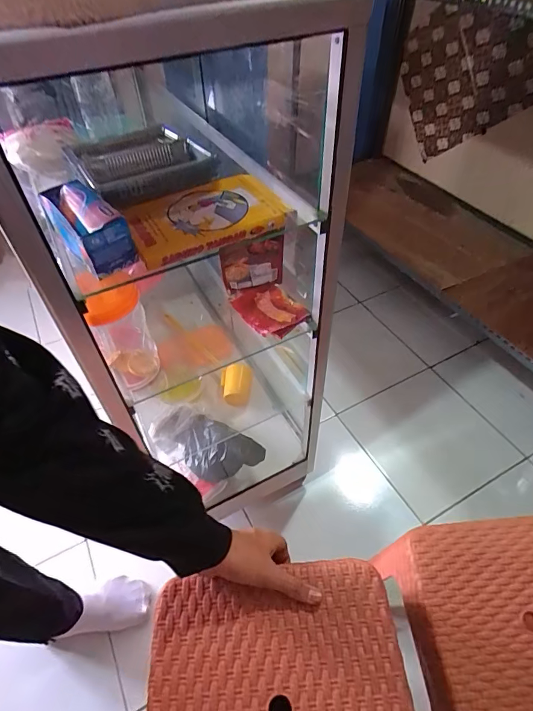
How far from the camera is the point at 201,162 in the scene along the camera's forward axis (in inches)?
22.55

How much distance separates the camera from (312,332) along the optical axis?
0.727 m

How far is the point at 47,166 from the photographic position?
2.141 ft

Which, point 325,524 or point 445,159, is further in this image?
point 445,159

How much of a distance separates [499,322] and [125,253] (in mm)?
1282

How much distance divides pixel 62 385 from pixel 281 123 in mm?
1197

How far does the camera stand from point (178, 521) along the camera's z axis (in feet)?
1.421

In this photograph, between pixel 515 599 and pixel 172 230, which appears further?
pixel 515 599

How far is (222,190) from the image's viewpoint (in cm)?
57.5

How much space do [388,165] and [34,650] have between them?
2383 mm

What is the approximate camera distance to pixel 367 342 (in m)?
1.674

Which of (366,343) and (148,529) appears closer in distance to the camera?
(148,529)

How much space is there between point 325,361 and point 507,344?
2.013 ft

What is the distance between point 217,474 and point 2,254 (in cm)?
67.1

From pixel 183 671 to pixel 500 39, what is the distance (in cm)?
183.3

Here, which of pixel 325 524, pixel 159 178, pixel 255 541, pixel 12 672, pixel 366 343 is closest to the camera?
pixel 255 541

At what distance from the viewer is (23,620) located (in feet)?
2.585

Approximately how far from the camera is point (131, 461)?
1.334 ft

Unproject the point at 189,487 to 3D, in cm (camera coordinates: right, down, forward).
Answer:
(-8.8, 15.0, 46.4)

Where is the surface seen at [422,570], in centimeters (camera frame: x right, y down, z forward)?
(23.1, 31.9, 60.9)

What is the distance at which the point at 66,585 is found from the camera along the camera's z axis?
954 mm

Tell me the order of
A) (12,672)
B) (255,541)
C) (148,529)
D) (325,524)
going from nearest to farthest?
(148,529), (255,541), (12,672), (325,524)

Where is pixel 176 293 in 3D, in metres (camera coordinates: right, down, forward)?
(-0.314, -0.215, 1.430)
